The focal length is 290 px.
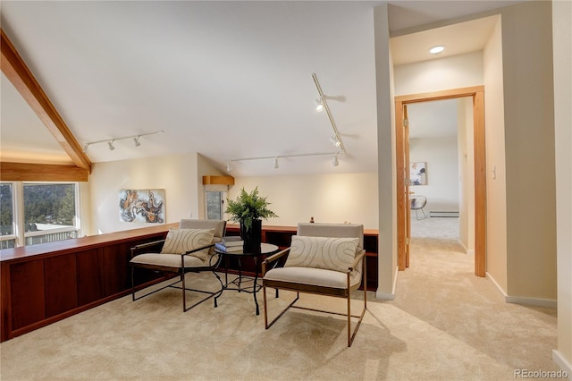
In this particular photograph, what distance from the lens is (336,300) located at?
291 centimetres

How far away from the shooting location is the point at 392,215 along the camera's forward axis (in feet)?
9.27

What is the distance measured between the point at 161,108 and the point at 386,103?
3.50m

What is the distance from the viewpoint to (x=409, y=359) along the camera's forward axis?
6.19 feet

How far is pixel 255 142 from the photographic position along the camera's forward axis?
5.21m

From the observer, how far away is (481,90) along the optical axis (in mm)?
3359

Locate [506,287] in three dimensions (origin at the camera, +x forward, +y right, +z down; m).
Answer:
(2.77, 2.12, 0.94)

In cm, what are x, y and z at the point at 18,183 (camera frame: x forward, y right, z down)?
(591, -552, -14)

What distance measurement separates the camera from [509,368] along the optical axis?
1776 mm

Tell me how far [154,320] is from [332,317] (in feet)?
5.23

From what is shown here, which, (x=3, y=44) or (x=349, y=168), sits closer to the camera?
(x=3, y=44)

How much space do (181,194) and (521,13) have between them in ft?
19.1

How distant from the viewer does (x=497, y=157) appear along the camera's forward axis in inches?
116

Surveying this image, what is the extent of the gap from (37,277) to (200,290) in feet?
4.88

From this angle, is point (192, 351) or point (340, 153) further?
point (340, 153)

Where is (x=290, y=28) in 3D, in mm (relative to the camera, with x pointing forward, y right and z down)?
(2941, 41, -1664)

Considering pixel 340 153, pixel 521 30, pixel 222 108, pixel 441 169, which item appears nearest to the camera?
pixel 521 30

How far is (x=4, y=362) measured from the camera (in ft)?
6.58

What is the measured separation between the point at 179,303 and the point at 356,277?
72.2 inches

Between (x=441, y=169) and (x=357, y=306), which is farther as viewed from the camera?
(x=441, y=169)

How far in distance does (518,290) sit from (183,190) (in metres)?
5.56

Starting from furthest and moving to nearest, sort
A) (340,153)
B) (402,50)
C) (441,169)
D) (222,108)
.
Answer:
(441,169)
(340,153)
(222,108)
(402,50)

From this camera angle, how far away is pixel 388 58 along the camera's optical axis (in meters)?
2.78
